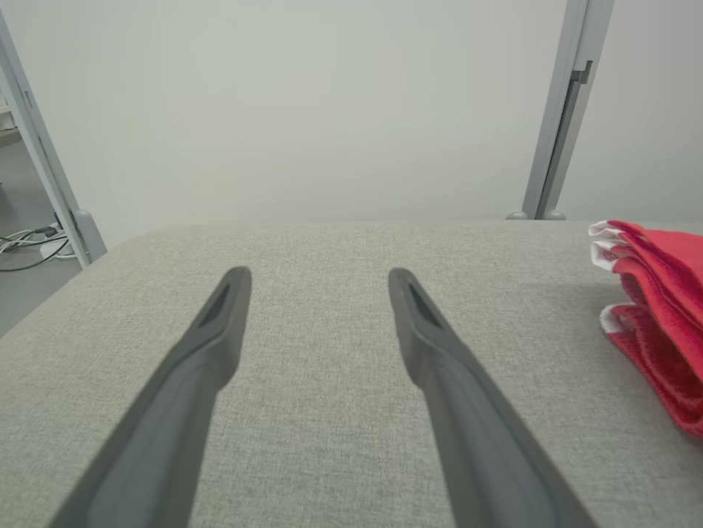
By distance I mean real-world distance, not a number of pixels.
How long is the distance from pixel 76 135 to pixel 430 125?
727 mm

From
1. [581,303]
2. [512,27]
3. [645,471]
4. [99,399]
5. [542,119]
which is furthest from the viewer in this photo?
[542,119]

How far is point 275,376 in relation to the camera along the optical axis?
0.236 metres

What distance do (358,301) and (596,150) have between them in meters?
0.599

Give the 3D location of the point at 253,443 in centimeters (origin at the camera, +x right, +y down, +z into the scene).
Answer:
(-5.5, 10.0, 19.9)

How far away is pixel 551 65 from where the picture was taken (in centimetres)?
57.5

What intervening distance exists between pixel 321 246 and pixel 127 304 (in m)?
0.192

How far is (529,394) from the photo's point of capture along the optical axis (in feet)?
0.714

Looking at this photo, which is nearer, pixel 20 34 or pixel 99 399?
pixel 99 399

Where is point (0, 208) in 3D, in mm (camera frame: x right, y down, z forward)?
(-1644, -257, 1530)

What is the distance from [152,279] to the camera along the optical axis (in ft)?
1.141

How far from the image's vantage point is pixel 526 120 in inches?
24.54

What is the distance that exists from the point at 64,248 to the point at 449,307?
4.829 ft

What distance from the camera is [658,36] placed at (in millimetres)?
543

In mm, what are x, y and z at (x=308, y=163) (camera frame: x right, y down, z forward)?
(-85, -199, 697)

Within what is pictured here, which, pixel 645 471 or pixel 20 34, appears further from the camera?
pixel 20 34

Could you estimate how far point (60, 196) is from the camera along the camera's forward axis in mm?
867

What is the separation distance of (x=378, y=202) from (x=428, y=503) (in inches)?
23.87

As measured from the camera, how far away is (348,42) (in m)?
0.576

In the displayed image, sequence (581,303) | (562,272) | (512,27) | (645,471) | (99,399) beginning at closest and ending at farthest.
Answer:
(645,471) < (99,399) < (581,303) < (562,272) < (512,27)

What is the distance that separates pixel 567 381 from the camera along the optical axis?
223mm

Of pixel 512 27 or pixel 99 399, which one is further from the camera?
pixel 512 27

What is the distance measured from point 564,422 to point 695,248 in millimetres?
135
